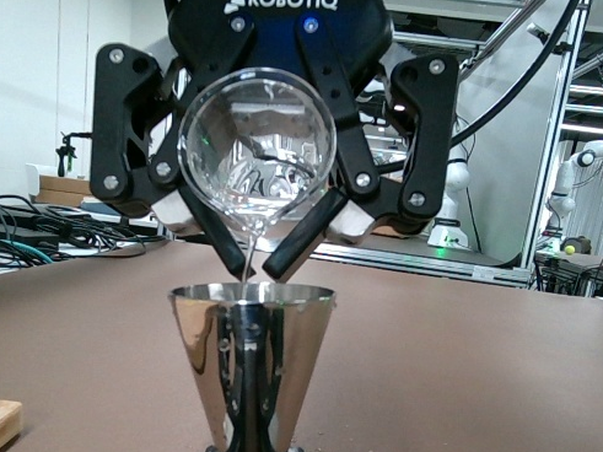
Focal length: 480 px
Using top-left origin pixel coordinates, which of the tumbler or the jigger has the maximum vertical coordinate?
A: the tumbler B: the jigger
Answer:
B
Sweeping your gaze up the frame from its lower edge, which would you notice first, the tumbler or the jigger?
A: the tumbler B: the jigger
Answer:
B
